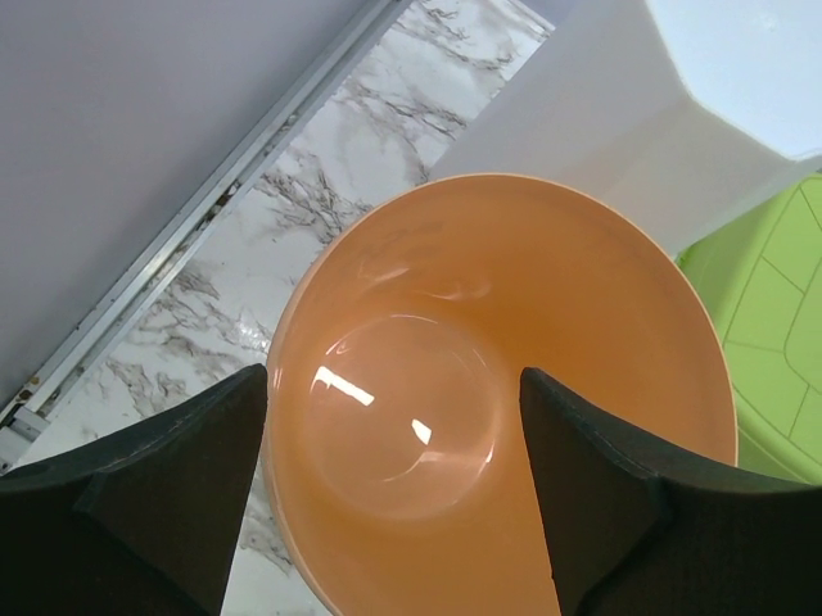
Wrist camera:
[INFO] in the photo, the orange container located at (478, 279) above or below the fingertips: above
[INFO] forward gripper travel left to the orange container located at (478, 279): 14 cm
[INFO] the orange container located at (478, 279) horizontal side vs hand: right
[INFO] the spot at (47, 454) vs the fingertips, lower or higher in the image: lower
